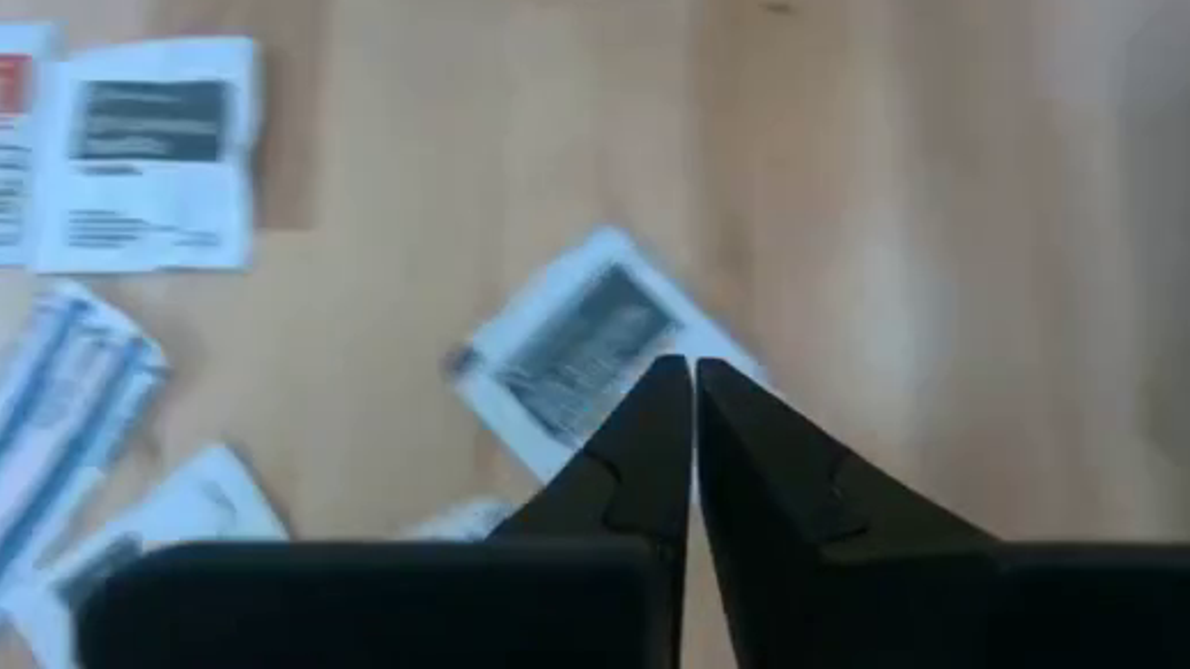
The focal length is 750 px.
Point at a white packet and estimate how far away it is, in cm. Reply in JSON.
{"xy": [152, 116], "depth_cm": 17.7}
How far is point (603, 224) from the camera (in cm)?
16.7
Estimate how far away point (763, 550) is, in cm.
7.1
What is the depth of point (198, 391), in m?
0.167
